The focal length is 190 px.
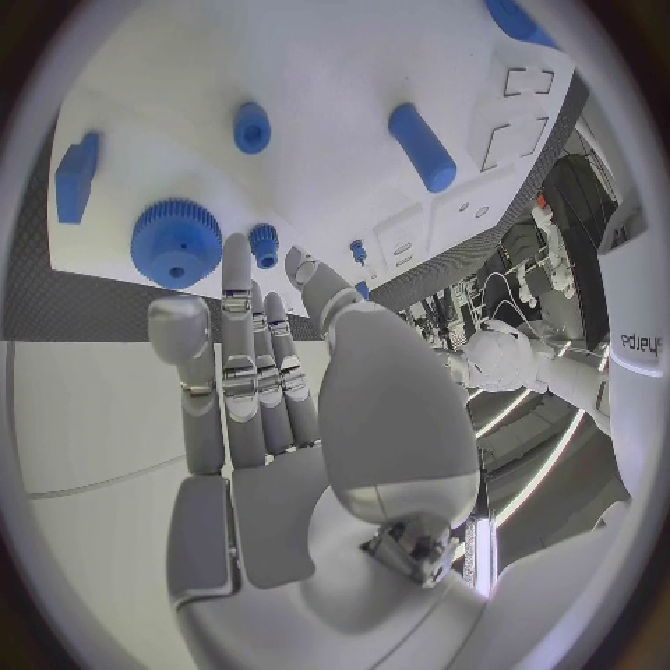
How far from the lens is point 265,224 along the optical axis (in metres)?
0.123

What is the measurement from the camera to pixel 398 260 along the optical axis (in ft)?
0.812

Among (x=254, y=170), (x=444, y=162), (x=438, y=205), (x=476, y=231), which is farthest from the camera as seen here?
(x=476, y=231)

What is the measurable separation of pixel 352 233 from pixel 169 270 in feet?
0.503

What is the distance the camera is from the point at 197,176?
7.0 centimetres

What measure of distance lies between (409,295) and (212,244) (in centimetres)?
50.1

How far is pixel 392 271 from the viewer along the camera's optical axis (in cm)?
28.0

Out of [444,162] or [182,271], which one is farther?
[182,271]

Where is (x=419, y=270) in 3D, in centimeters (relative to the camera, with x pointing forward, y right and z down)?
(33.9, 17.7, -10.2)

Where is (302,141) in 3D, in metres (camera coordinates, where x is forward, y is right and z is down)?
(0.072, -0.013, -0.074)

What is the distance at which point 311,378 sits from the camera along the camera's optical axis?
4.247 ft

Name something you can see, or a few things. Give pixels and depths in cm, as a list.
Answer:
- small gear (263, 242): 12.2 cm
- big gear (176, 242): 8.1 cm

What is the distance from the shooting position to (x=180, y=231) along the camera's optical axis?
80mm

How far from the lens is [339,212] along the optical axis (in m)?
0.139

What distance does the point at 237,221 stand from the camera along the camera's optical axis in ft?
0.360

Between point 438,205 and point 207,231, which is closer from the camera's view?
point 207,231

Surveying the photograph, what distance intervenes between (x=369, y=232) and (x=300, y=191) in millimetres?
95

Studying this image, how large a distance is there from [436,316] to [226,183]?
89.2cm
